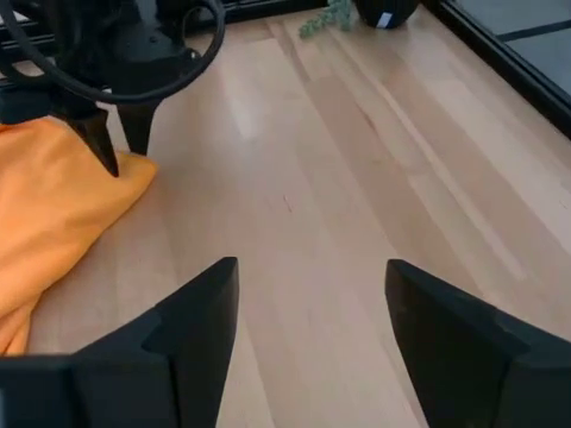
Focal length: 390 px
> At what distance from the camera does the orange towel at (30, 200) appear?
Maybe 14.1 in.
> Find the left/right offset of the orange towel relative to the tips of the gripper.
It's 9.6 in to the left.
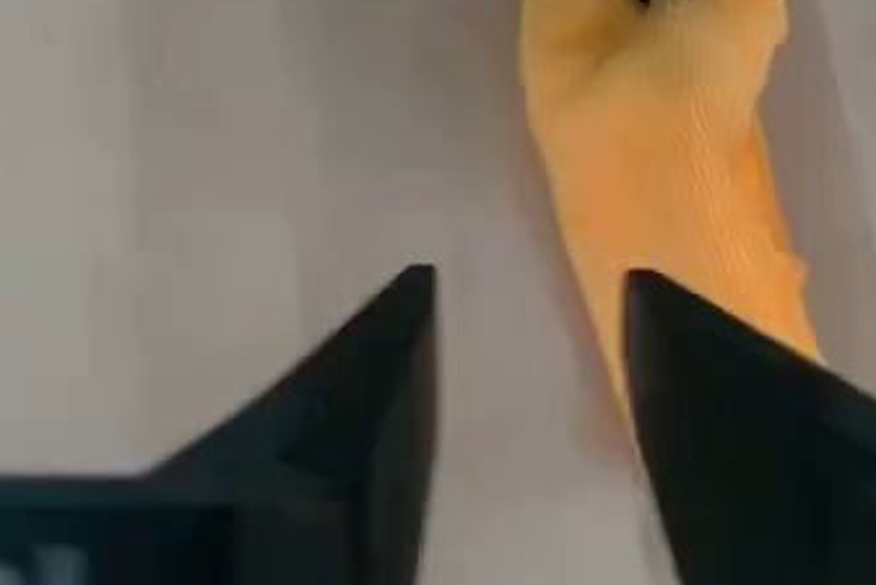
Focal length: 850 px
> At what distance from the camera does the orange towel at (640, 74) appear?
Maybe 9.9 in.
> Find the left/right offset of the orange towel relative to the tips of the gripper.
It's 2.0 in to the right.
